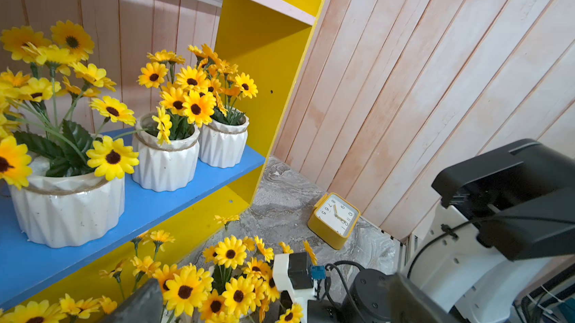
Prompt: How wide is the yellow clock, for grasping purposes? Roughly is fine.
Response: I'd put it at 10 cm.

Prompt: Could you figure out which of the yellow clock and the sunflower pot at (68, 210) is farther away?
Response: I'd go with the yellow clock.

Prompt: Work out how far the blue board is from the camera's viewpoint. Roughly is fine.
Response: 21 cm from the camera.

